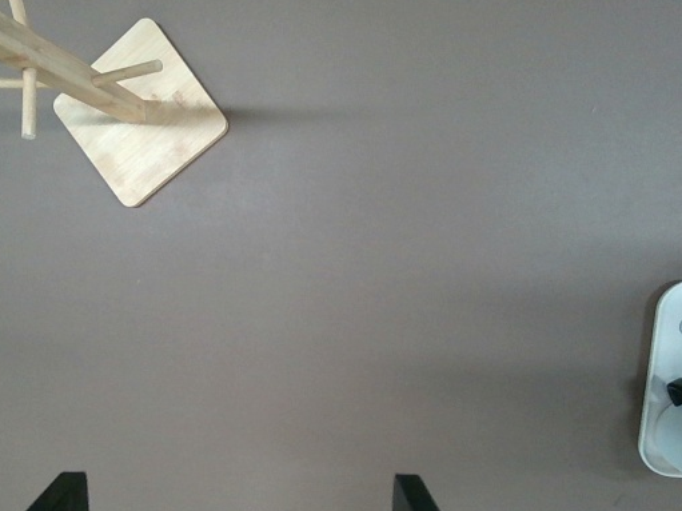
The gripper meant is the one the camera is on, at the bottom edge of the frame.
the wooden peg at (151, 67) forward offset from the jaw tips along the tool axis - 30.8 centimetres
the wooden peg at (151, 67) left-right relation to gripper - Left
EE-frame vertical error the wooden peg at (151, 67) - 24.6 centimetres up
